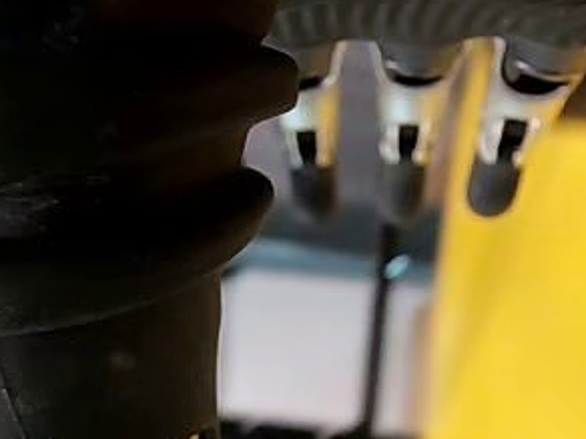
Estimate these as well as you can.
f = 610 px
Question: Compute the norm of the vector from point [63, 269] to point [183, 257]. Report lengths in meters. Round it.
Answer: It comes to 0.01m.

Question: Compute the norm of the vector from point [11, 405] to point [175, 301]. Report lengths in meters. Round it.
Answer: It comes to 0.02m.

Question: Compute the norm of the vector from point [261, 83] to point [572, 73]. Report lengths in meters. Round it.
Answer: It comes to 0.07m.

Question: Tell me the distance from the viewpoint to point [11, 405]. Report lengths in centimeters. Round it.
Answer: Estimated at 6cm.

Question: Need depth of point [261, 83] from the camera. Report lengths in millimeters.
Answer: 64mm, roughly.

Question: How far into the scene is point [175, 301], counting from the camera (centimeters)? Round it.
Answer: Looks like 7cm.

